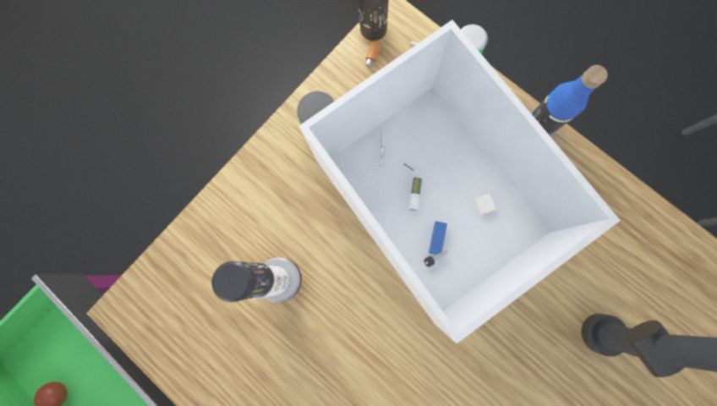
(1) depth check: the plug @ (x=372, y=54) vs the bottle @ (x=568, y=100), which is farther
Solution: the plug
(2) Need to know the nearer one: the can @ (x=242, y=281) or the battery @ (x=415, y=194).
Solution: the can
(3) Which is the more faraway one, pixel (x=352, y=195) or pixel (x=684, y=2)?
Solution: pixel (x=684, y=2)
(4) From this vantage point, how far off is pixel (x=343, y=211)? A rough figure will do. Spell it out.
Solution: eighty-six centimetres
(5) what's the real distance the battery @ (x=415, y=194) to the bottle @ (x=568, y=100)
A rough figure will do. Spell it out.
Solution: thirty-one centimetres
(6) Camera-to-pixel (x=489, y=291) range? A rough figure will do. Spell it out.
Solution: seventy-two centimetres
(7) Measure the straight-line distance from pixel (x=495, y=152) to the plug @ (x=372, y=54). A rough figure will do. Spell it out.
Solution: thirty-two centimetres
